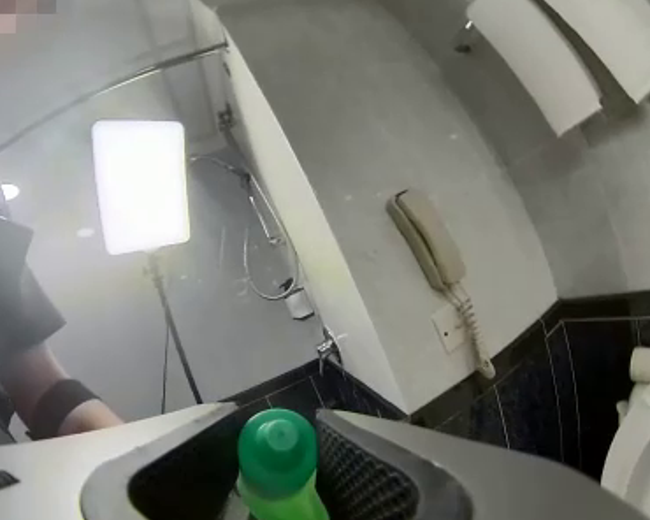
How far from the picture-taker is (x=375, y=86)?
2.128ft

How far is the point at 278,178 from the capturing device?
2.489 ft

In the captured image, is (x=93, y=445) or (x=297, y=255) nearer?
(x=93, y=445)

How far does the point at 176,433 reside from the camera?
0.063 meters

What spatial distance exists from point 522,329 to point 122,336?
4.951ft

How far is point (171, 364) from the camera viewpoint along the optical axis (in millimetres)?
1020

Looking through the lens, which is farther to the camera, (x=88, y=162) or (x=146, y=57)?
(x=88, y=162)

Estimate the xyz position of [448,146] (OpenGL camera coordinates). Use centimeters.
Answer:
(33.3, 29.7, -65.9)

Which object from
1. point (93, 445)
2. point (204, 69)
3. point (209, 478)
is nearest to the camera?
point (93, 445)

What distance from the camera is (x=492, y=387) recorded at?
1.846 feet

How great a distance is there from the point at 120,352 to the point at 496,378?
1.433 metres

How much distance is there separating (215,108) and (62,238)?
103.8 cm

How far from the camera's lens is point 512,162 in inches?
26.23

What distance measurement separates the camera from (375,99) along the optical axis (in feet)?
2.096

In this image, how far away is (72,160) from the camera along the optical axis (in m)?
0.850

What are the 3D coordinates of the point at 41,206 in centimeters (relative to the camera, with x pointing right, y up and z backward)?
(-145.8, 29.9, -90.5)

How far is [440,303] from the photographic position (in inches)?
22.17

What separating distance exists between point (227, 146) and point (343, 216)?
0.857 meters

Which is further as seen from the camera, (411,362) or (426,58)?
(426,58)

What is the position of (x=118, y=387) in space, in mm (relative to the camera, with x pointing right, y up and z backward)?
(-960, -612, -948)

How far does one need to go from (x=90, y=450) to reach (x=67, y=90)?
3.867ft

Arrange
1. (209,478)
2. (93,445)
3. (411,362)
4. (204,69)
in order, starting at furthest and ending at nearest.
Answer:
(204,69)
(411,362)
(209,478)
(93,445)

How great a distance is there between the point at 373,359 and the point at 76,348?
1374 mm
